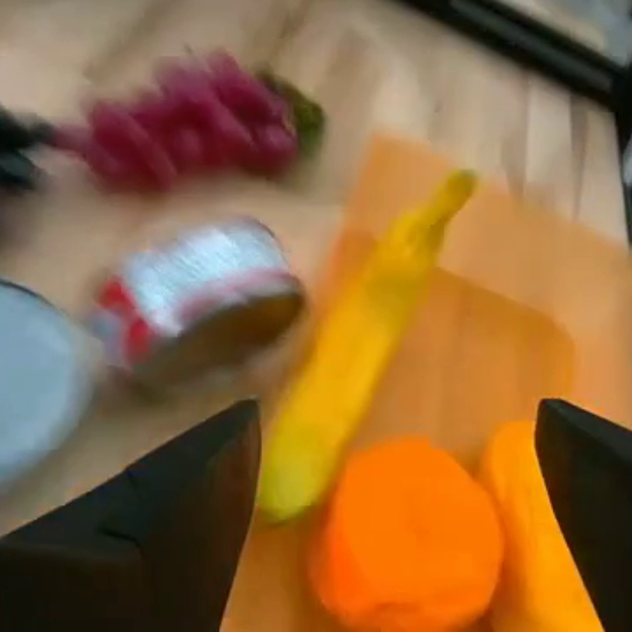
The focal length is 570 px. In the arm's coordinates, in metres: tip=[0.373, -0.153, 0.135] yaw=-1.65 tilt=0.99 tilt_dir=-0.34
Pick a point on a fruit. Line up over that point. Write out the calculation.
Fruit: at (409, 534)
Going straight down, the gripper lands at: (239, 563)
Offset right in the picture ≈ 0.051 m
Offset up in the picture ≈ 0.005 m
Picture right, in the arm's axes = (cos(yaw), sin(yaw)) = (cos(-1.65), sin(-1.65)) = (-0.079, -0.997)
Picture up, in the arm's axes = (-sin(yaw), cos(yaw)) = (0.997, -0.079)
Move = offset right × picture right + offset up × picture up = 0.051 × (-0.079, -0.997) + 0.005 × (0.997, -0.079) = (0.001, -0.051) m
Target = tip + move = (0.373, -0.153) + (0.001, -0.051) = (0.374, -0.204) m
Length of the move = √(0.001² + (-0.051)²) = 0.051 m
Lined up already (within 0.02 m)? 0.051 ≥ 0.02, so no
